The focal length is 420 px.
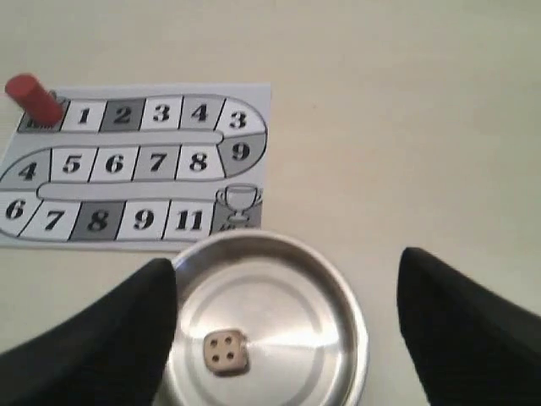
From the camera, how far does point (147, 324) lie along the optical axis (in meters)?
0.098

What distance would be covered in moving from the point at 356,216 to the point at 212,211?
0.142 metres

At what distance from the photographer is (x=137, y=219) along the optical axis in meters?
0.420

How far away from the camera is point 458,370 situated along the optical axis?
86 millimetres

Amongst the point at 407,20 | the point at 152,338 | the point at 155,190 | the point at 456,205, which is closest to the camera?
the point at 152,338

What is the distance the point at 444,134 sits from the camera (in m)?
0.438

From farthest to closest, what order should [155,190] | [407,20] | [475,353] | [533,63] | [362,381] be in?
[407,20] > [533,63] > [155,190] > [362,381] > [475,353]

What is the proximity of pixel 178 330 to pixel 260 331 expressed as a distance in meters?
0.071

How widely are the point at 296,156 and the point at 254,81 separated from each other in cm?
11.8

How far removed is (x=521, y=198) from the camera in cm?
39.7

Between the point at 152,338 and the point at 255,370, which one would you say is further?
the point at 255,370

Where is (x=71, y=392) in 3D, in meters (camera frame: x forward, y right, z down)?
(0.064, -0.030, 0.031)

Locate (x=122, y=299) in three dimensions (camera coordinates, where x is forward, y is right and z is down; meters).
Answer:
(0.091, -0.032, 0.024)

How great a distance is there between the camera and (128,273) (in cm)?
39.2

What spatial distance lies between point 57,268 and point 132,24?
0.335 meters

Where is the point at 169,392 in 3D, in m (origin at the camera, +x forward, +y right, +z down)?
(0.337, -0.081, 0.165)

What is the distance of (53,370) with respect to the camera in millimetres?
63

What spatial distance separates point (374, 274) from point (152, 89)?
0.332 metres

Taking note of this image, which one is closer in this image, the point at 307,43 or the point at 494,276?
the point at 494,276

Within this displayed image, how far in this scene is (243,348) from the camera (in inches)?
13.61

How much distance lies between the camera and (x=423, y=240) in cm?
38.5

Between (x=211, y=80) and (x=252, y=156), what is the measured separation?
12.1cm

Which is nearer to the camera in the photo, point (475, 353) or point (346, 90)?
point (475, 353)
